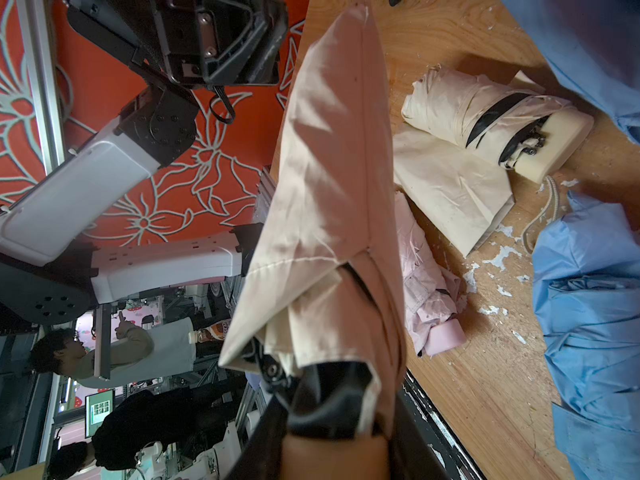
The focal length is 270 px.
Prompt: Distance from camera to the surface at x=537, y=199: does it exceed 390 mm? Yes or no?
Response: no

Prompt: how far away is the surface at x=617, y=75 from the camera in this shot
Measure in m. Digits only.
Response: 0.172

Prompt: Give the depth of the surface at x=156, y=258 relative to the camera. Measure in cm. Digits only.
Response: 40.1

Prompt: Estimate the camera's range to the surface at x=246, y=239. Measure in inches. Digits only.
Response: 18.2

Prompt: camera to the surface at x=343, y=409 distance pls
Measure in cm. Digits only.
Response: 6.1

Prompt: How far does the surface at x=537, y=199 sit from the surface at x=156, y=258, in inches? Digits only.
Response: 18.4

